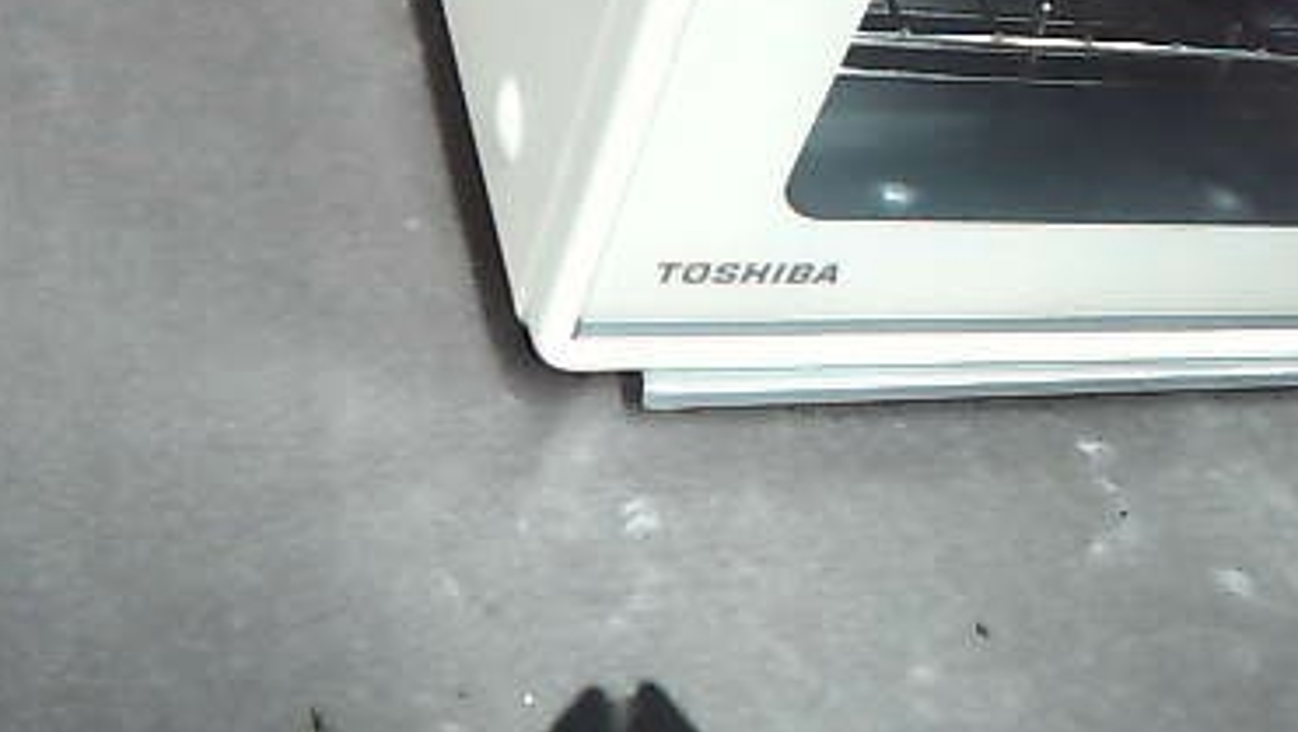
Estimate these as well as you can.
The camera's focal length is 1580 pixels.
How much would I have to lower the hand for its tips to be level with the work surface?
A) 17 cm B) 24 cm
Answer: A
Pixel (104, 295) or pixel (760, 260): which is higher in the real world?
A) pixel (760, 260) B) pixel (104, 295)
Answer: A
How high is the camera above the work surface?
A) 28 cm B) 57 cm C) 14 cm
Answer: A
